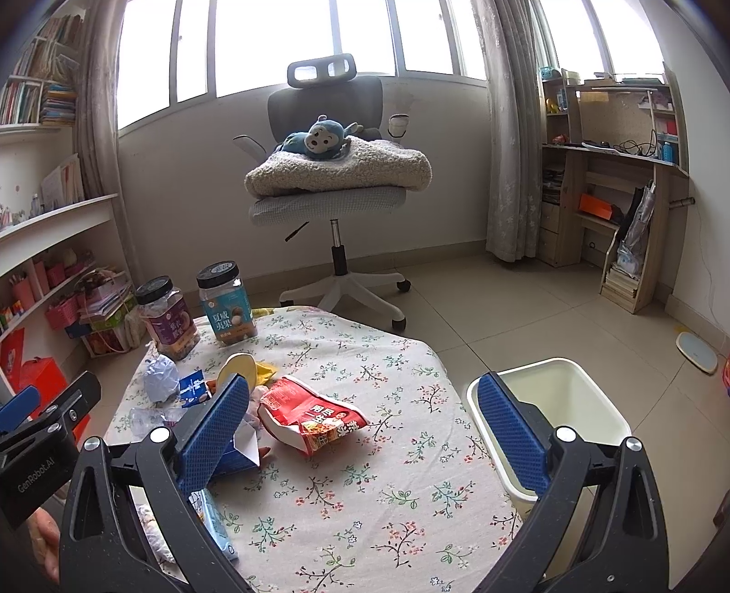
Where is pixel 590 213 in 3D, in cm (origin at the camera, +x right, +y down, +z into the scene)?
(129.2, -47.9, 118.1)

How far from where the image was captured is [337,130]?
0.73m

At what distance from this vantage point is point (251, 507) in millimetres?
237

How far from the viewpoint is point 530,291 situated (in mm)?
1158

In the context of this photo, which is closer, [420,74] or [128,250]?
[128,250]

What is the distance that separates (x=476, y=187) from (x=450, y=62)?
796mm

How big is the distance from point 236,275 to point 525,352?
86.5 centimetres

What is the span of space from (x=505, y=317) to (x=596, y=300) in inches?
22.01

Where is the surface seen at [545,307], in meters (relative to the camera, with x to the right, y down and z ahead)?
(0.768, 0.046, 1.028)

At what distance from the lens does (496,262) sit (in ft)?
4.92

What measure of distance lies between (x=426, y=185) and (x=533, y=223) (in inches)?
36.90

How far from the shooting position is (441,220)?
1519mm

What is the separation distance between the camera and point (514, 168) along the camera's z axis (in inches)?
45.79

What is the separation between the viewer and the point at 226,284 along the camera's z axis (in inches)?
19.96

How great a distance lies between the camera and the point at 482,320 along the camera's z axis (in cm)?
100.5

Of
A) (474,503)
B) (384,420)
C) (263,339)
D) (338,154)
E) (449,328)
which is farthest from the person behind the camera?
(449,328)

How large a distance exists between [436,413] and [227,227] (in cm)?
130.9

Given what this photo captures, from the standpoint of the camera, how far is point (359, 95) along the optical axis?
39.14 inches

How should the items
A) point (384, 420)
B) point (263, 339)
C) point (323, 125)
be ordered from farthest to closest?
point (323, 125) > point (263, 339) > point (384, 420)

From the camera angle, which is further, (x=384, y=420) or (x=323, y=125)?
(x=323, y=125)

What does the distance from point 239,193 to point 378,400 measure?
123.2cm

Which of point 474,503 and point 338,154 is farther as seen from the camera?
point 338,154

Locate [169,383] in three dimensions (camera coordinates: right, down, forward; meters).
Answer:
(-0.347, 0.154, 0.397)
